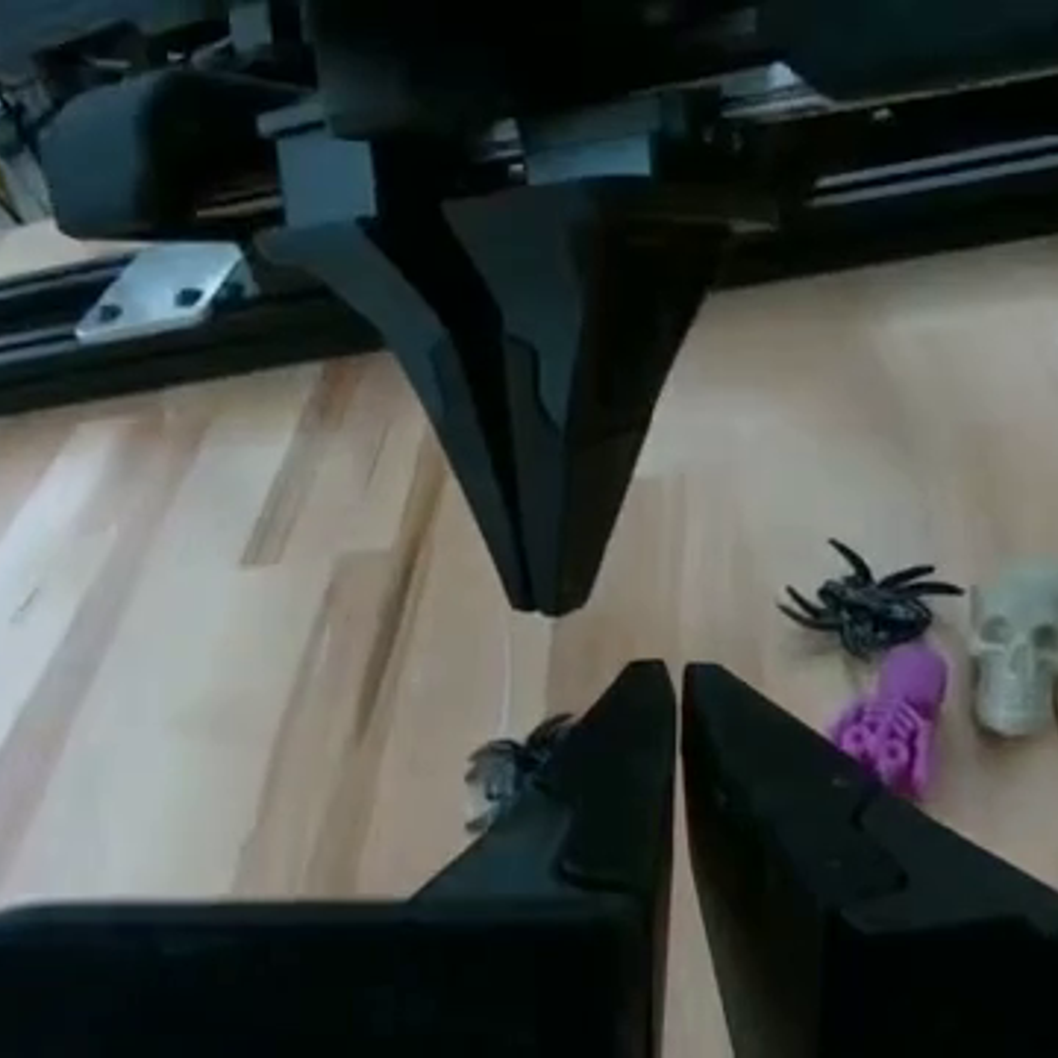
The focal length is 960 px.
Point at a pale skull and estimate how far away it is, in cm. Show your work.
Position in the image: (1030, 606)
Edges: (1030, 562), (1030, 733)
Size in the image = 733 - 562 = 171 px
True size ~ 2.9 cm
Distance from the camera = focal length * true size / size in the image = 960 * 2.9 / 171 = 16.3 cm
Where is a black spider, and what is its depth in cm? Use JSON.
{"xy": [865, 606], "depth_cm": 18.7}
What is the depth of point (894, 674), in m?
0.17
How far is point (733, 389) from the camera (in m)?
0.25
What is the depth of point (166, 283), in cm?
32.1
